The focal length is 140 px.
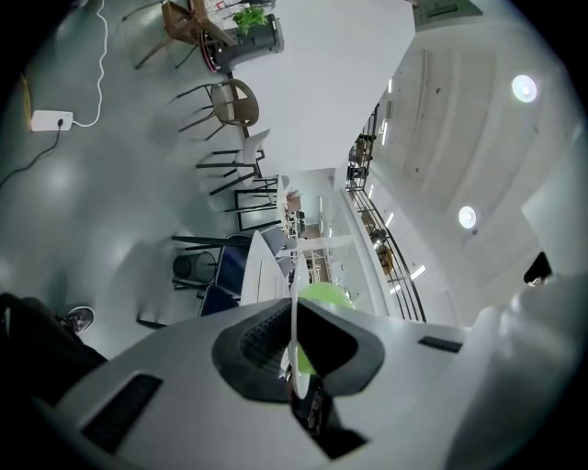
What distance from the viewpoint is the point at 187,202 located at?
1095 mm

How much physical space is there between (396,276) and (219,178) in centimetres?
435.4

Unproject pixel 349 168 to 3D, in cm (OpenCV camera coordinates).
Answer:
(221.5, -249.4, 499.3)

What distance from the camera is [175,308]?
0.793 m

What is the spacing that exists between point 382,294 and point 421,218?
3407 millimetres

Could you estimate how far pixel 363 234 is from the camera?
3.822 meters

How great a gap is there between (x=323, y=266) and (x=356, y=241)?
1545mm

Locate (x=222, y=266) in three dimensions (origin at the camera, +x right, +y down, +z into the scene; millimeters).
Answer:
(-486, 243, 889)

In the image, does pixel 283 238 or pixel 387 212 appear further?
pixel 387 212

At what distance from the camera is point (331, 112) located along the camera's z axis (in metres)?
2.136

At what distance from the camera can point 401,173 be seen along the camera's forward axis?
5314mm

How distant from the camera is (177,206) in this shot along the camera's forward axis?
973 millimetres

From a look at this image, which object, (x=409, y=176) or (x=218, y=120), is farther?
(x=409, y=176)

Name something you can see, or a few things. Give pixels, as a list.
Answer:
- vegetable (328, 296)
- dish (292, 316)

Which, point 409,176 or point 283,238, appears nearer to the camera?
point 283,238

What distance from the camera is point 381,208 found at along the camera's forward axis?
238.32 inches

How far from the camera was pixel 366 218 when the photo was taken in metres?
4.670

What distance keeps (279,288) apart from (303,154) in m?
2.831
